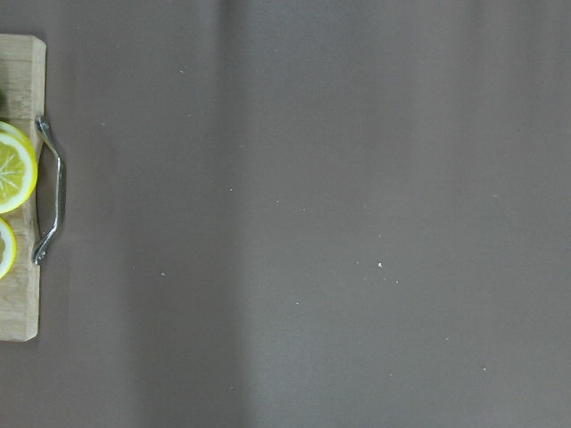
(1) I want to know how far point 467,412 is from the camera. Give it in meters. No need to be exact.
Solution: roughly 0.34 m
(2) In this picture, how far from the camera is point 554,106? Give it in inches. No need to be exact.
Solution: roughly 13 in
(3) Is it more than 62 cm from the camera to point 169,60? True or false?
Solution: false
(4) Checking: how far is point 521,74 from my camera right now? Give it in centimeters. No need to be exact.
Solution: roughly 33 cm
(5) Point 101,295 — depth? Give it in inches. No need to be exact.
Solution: roughly 13 in
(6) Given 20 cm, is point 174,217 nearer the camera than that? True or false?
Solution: false
